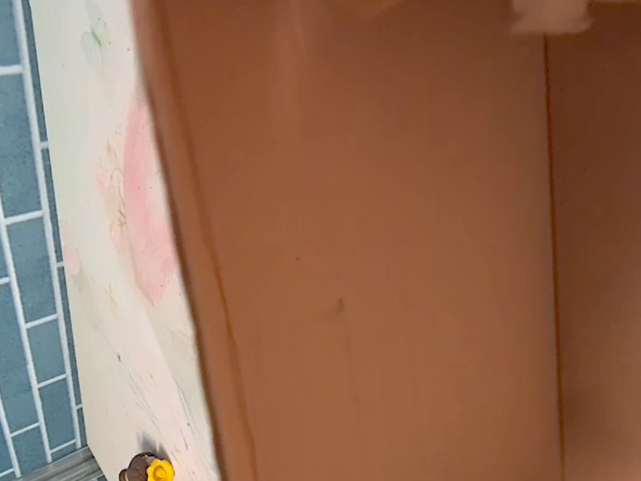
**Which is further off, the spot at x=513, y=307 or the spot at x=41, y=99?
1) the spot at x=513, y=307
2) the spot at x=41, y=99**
2

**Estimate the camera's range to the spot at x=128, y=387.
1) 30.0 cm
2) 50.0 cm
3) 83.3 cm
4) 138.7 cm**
2

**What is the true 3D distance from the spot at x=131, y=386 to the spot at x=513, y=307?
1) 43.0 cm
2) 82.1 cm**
1

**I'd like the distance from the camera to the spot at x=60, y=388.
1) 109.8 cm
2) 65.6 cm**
2

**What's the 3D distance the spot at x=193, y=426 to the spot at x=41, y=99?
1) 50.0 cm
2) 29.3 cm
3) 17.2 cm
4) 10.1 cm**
2

